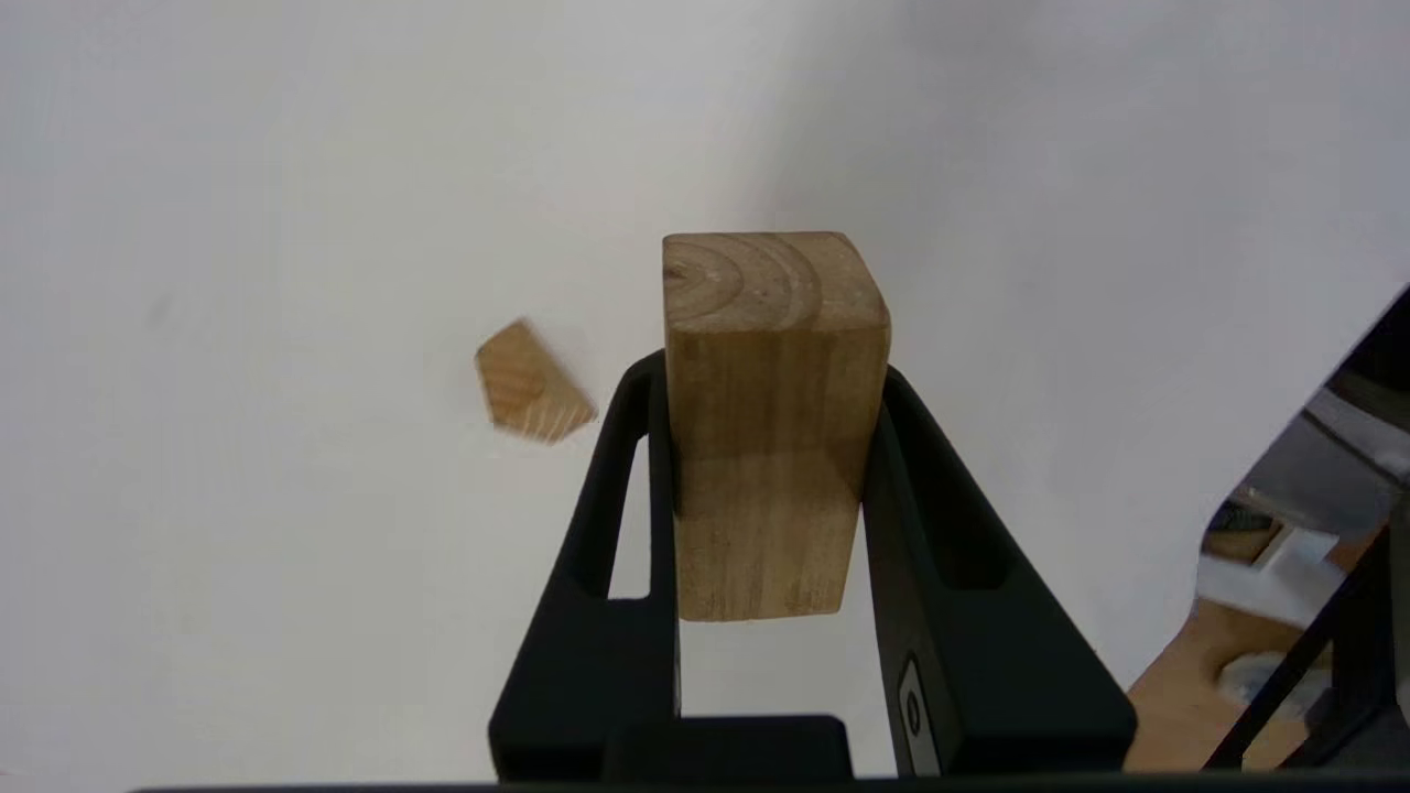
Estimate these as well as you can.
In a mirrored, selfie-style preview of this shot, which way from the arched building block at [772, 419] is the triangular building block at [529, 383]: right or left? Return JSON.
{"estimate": "right"}
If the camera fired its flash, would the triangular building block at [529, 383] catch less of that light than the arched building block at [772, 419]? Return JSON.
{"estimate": "yes"}
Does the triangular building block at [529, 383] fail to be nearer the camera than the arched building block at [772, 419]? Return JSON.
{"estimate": "yes"}
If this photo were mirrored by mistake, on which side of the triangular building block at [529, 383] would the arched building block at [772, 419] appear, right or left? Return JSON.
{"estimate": "left"}
